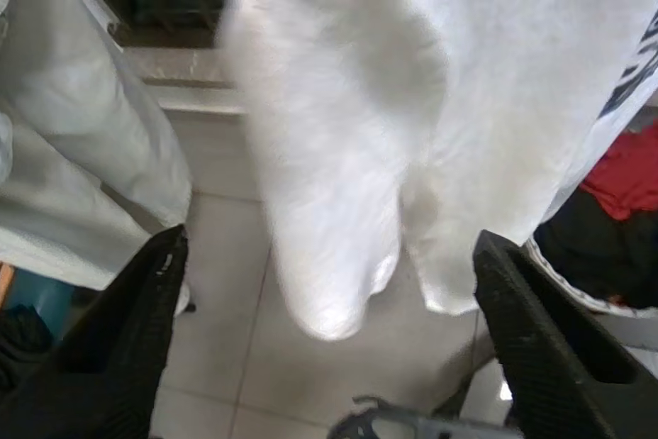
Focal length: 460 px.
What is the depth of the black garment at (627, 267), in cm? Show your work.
Physical span: about 18.2 cm
Endpoints: (623, 304), (635, 212)
Apparent span = sqrt((635 - 623)^2 + (304 - 212)^2) = 93 px
Distance = focal length * physical span / apparent span = 460 * 18.2 / 93 = 90.0 cm
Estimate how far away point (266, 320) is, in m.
1.30
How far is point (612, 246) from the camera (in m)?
0.87
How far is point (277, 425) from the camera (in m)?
1.23
